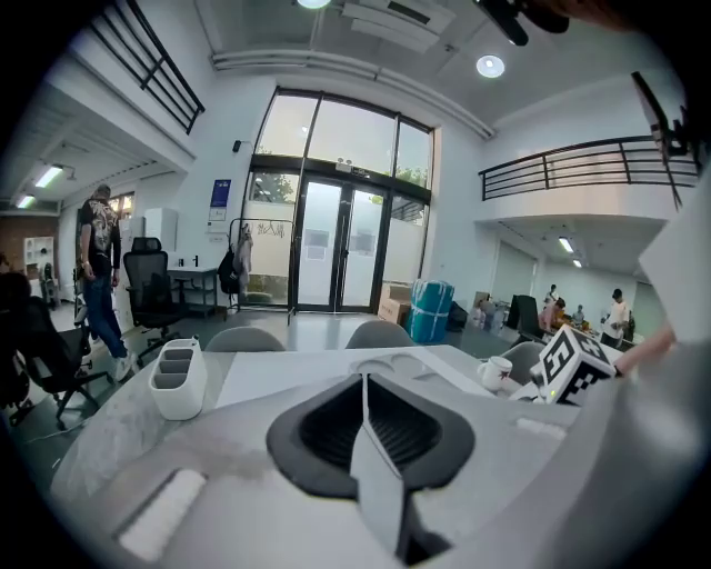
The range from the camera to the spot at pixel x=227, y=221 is 2.1 metres.
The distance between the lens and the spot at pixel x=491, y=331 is 3.2 metres.
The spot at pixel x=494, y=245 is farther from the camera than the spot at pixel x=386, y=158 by 0.8 metres.
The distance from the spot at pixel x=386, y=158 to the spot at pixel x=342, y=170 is 0.9 metres.
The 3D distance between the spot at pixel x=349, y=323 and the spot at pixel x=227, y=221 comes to 2.5 metres.
